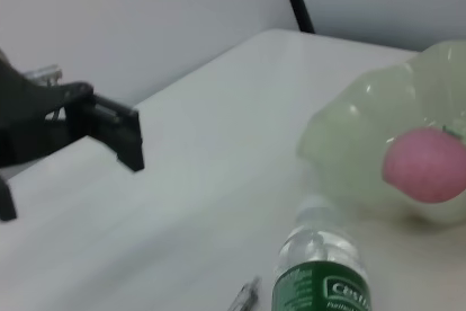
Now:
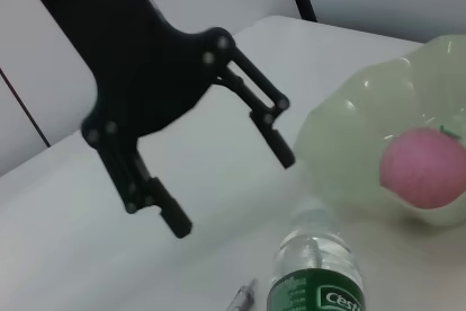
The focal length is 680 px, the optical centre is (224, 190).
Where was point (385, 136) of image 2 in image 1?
[387, 139]
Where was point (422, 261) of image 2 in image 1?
[426, 258]
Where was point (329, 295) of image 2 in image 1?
[335, 286]
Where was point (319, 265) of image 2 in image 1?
[324, 258]
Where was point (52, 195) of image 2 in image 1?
[53, 200]
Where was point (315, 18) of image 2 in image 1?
[314, 31]
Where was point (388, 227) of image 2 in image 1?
[391, 225]
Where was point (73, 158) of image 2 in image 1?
[74, 165]
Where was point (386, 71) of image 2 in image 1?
[388, 75]
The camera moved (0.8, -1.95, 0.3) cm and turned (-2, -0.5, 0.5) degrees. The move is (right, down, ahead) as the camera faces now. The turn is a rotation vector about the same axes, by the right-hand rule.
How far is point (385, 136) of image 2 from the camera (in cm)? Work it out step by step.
Match in image 1: (387, 139)
Lens distortion: small
Corrected for the turn = (387, 139) rotated by (2, 0.5, -0.5) degrees = (393, 113)
Shift in y = 113 - 136 = -23 px
Pixels from centre = 113 - 190 = -77 px
Depth = (focal length × move down - pixels from centre × move ahead) / shift = (680 × (-1.95) - (-77) × 0.3) / (-23) = (-1326 - (-23.1)) / (-23) = -1302.9 / (-23) = 56.6 cm
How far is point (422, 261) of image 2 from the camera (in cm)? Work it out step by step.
Match in image 1: (426, 258)
Lens distortion: small
Corrected for the turn = (426, 258) rotated by (2, 0.5, -0.5) degrees = (432, 232)
Shift in y = 232 - 261 = -29 px
Pixels from centre = 232 - 190 = 42 px
Depth = (focal length × move down - pixels from centre × move ahead) / shift = (680 × (-1.95) - 42 × 0.3) / (-29) = (-1326 - 12.6) / (-29) = -1338.6 / (-29) = 46.2 cm
